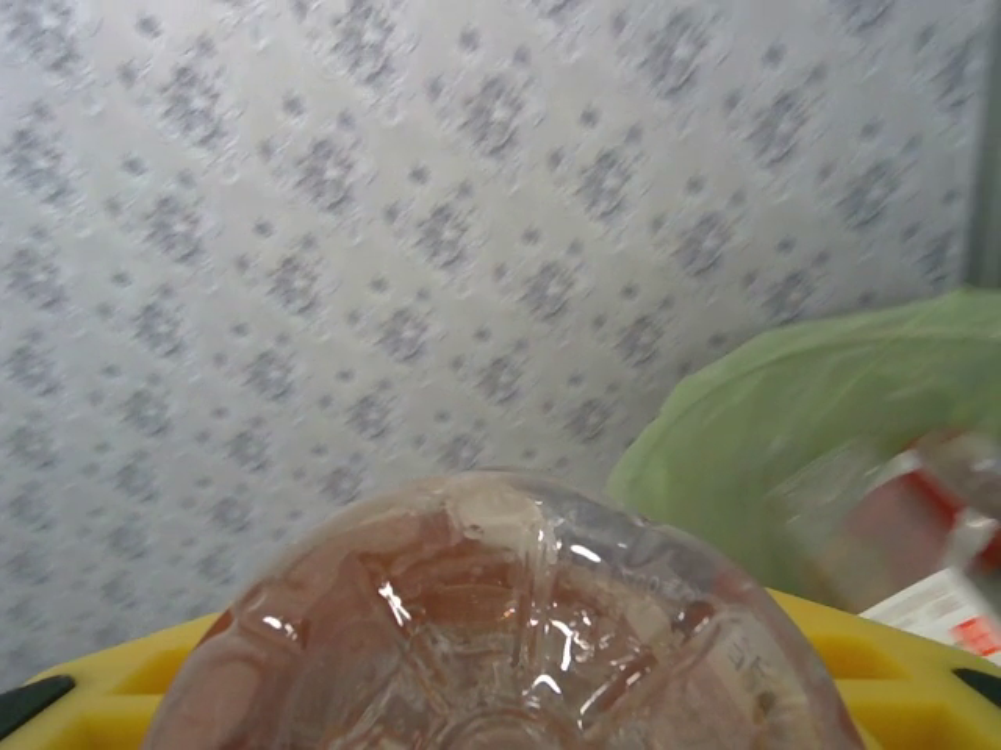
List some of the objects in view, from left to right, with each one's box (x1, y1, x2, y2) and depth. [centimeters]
1. green trash bin: [608, 291, 1001, 595]; 35.7 cm
2. clear plastic packaging: [771, 442, 951, 612]; 32.2 cm

